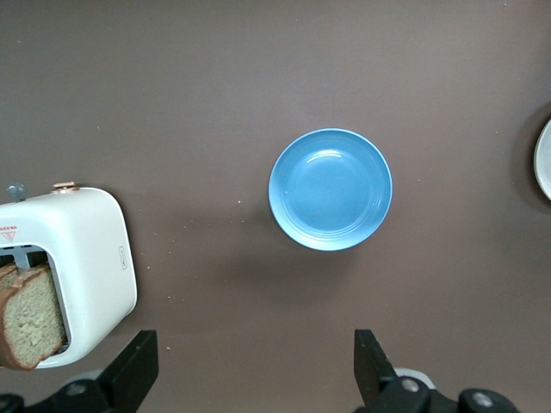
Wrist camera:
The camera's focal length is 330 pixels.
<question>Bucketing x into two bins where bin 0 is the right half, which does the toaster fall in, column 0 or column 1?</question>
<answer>column 1</answer>
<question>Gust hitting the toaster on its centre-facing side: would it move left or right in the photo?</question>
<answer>left</answer>
